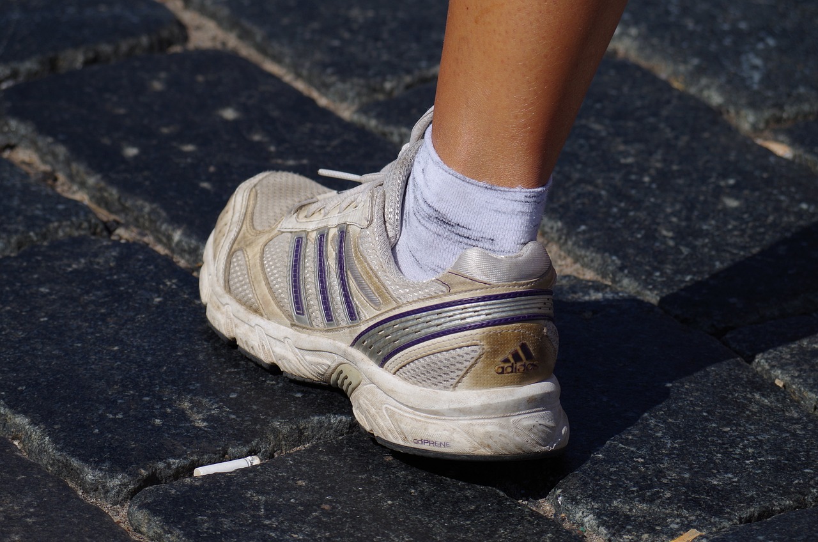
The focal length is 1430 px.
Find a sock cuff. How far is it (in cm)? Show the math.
Position in the image: (475, 182)
Endpoints: (420, 149), (545, 198)
Size in the image = √((545 − 420)² + (198 − 149)²) = 134 px
Physical size ≈ 8.0 cm
Distance = focal length × physical size / size in the image = 1430 × 8.0 / 134 = 85.4 cm
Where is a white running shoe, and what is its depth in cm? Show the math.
Position in the image: (389, 319)
Endpoints: (219, 218), (566, 417)
Size in the image = √((566 − 219)² + (417 − 218)²) = 400 px
Physical size ≈ 24.3 cm
Distance = focal length × physical size / size in the image = 1430 × 24.3 / 400 = 86.9 cm
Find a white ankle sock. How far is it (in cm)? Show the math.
Position in the image: (461, 216)
Endpoints: (402, 223), (544, 208)
Size in the image = √((544 − 402)² + (223 − 208)²) = 143 px
Physical size ≈ 8.6 cm
Distance = focal length × physical size / size in the image = 1430 × 8.6 / 143 = 86.0 cm
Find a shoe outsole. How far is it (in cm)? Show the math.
Position in the image: (402, 402)
Endpoints: (209, 317), (560, 451)
Size in the image = √((560 − 209)² + (451 − 317)²) = 376 px
Physical size ≈ 22.3 cm
Distance = focal length × physical size / size in the image = 1430 × 22.3 / 376 = 84.8 cm
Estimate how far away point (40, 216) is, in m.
1.089
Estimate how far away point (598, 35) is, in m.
0.790
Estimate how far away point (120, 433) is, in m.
0.873
